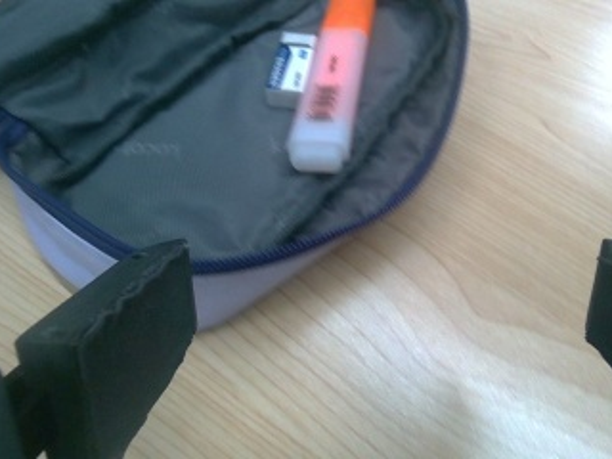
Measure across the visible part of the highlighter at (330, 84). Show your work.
Actual size ~ 2.3 cm
Edge pixels: (307, 80), (358, 89)
Size in the image = sqrt((358 - 307)**2 + (89 - 80)**2) = 52 px
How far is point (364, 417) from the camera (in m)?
0.137
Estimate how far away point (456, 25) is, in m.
0.184
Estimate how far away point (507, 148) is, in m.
0.198
